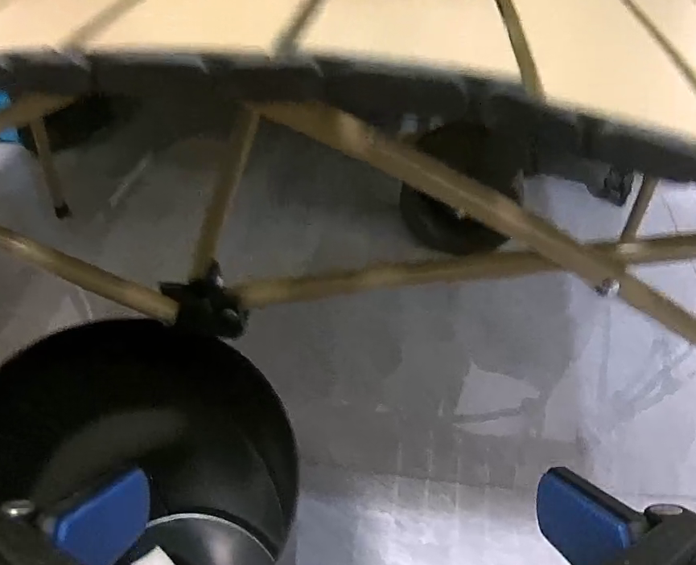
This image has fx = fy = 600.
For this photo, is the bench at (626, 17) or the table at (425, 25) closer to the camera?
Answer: table
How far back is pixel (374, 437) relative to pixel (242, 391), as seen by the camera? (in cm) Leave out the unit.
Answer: 26.8
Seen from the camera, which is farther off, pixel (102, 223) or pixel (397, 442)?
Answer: pixel (102, 223)
